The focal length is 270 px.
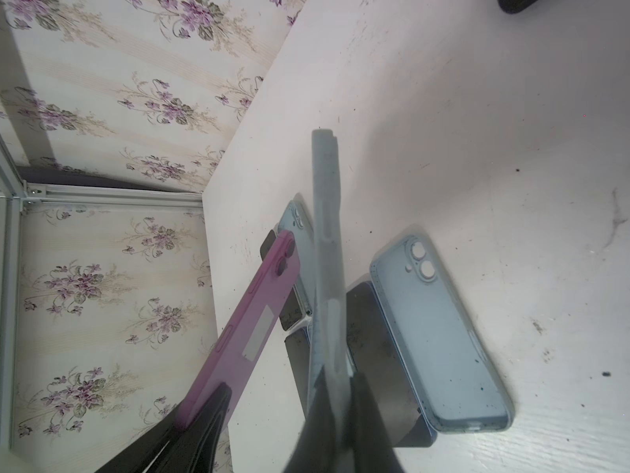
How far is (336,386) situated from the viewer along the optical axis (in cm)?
7.9

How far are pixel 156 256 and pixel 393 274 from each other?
756mm

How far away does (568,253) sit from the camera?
0.488 ft

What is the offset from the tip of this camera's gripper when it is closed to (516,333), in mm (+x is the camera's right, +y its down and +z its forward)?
(133, 14, 79)

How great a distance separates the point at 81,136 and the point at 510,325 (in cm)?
84.1

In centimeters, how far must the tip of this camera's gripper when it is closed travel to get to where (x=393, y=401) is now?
20.9

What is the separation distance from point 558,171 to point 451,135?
0.261 ft

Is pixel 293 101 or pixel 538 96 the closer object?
pixel 538 96

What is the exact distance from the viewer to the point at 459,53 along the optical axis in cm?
19.9

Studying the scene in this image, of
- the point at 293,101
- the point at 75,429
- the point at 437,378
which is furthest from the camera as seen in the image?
the point at 75,429

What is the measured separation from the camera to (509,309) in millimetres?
176

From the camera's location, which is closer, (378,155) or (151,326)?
(378,155)

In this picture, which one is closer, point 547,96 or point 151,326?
point 547,96

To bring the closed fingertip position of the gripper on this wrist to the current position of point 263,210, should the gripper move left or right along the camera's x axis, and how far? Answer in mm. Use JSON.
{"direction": "left", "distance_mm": 101}

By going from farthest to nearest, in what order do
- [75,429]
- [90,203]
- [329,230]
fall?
[90,203] > [75,429] > [329,230]

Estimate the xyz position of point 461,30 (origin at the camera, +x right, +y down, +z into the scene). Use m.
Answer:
(0.116, -0.153, 0.198)

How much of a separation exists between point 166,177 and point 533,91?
84.7 cm

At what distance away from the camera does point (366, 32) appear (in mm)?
280

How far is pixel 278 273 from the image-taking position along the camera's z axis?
22.9cm

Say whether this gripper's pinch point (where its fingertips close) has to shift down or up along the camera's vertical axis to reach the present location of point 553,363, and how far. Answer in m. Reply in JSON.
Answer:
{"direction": "down", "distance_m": 0.027}

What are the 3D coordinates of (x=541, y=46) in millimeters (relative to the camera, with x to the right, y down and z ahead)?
(147, -115, 156)

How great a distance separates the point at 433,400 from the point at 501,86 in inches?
9.59

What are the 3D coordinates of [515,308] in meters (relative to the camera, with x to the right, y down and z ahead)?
(0.141, 0.047, 0.173)

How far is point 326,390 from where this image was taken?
0.079m

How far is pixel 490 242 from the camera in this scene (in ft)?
0.607

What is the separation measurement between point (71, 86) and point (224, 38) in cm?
30.0

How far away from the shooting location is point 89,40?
0.451m
